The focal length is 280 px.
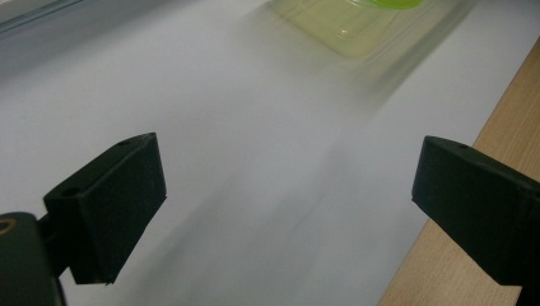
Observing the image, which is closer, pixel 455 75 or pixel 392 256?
pixel 392 256

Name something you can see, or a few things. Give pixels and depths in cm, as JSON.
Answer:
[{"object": "container", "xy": [357, 26], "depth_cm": 20.3}]

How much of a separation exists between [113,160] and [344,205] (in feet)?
0.331

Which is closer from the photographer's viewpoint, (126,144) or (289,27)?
(126,144)

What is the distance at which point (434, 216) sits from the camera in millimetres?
81

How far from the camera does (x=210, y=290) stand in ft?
0.361

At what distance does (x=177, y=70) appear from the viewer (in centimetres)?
16.7

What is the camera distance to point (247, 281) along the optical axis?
0.371ft

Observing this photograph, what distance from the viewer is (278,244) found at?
12.1 cm

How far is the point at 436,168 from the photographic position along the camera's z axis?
8.0 centimetres

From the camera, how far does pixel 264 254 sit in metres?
0.119

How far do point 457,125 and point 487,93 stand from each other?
0.134 ft

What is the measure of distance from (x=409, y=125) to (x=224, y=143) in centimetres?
10.8

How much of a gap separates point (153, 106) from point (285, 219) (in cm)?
9.5

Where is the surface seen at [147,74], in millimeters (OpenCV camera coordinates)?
(-72, -46, 164)

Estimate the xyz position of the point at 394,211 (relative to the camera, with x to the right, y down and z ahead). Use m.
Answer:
(0.061, 0.029, 0.134)

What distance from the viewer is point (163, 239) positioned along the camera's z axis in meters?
0.118

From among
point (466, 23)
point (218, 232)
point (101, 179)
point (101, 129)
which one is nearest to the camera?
point (101, 179)
